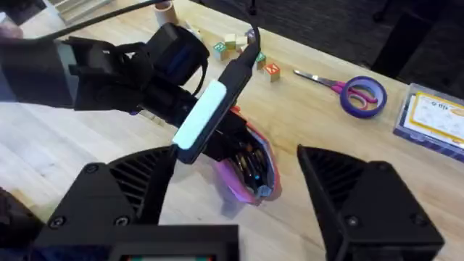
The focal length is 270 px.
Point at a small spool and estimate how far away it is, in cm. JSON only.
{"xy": [164, 11], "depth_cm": 74.4}
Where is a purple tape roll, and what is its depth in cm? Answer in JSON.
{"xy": [363, 82], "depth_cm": 62.0}
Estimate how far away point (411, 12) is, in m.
1.277
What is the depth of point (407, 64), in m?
1.809
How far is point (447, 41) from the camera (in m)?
1.889
